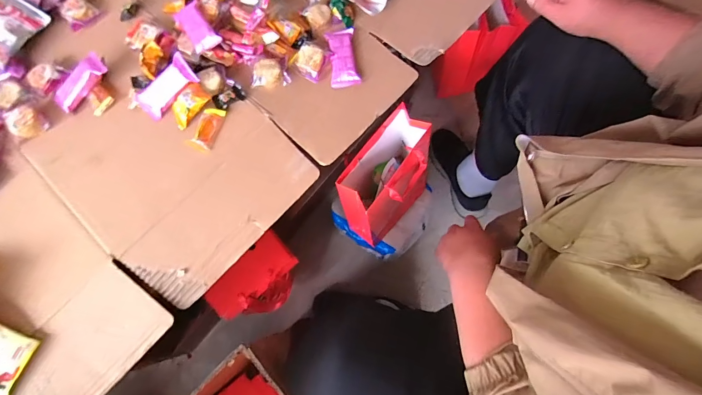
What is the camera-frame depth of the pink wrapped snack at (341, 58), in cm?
54.4
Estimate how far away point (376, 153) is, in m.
0.619
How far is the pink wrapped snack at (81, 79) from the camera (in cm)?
51.0
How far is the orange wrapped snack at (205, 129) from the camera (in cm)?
49.6
